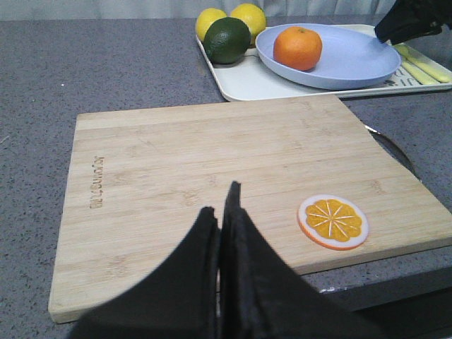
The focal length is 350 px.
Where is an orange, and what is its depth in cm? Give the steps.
Position in the image: (297, 47)
Edge pixels: (275, 41), (321, 55)
Size in pixels = √((321 − 275)² + (55 − 41)²) = 48 px
Physical size ≈ 7.1 cm
Depth = focal length × physical size ÷ size in pixels = 350 × 7.1 ÷ 48 = 51.8 cm
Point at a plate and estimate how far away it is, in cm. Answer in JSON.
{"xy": [355, 61], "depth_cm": 60.1}
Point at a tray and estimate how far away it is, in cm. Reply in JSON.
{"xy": [245, 80], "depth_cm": 52.4}
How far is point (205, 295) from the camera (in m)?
0.07
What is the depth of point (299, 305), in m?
0.07
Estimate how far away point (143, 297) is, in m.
0.07
